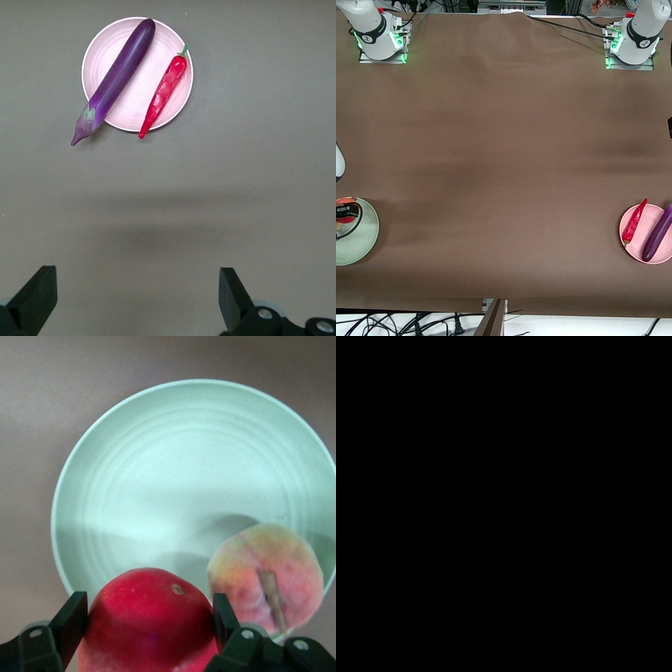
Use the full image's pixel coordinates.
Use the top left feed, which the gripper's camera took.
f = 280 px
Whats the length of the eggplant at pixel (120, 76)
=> 25 cm
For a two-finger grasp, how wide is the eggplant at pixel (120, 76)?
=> 4 cm
